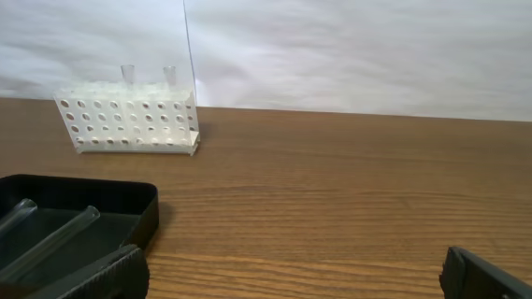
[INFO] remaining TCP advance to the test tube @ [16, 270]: 129 millimeters
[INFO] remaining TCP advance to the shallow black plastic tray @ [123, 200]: 207 millimeters
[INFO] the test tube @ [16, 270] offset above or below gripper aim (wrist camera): Down: 143 millimeters
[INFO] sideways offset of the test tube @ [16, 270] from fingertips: Left: 263 millimeters
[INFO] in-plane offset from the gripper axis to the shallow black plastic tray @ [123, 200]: Left: 194 millimeters, down: 116 millimeters
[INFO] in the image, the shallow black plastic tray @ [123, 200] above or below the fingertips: Above
